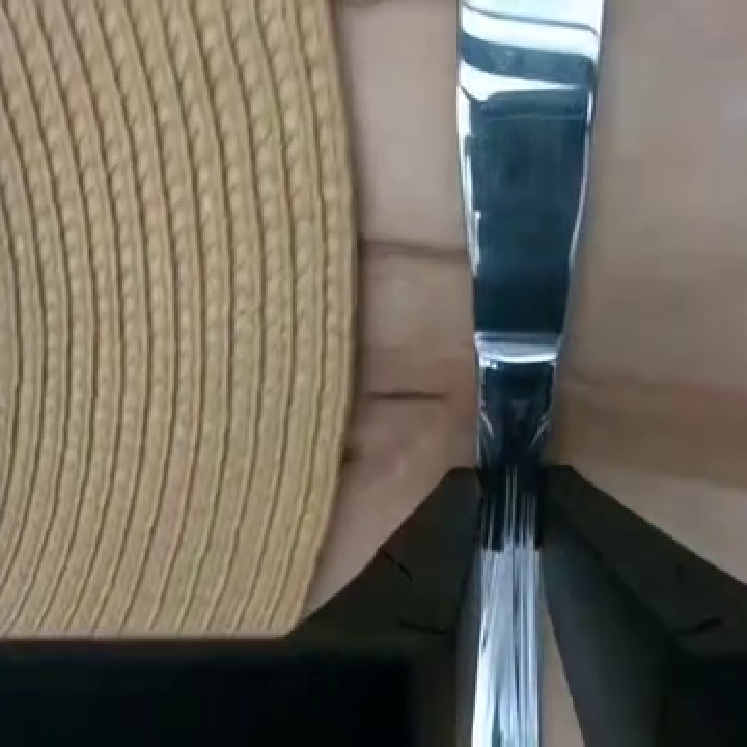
Relative to where the fabric at [63, 194] is in the frame, is the silver fork at [530, 40] up or down?
Answer:
Up
If we want the gripper closer to the fabric at [63, 194], do we nudge it right or left?
Answer:
Left
Someone wants to drag the silver fork at [530, 40] to the fabric at [63, 194]. Do they drag it right or left in the picture?
Answer:
Left
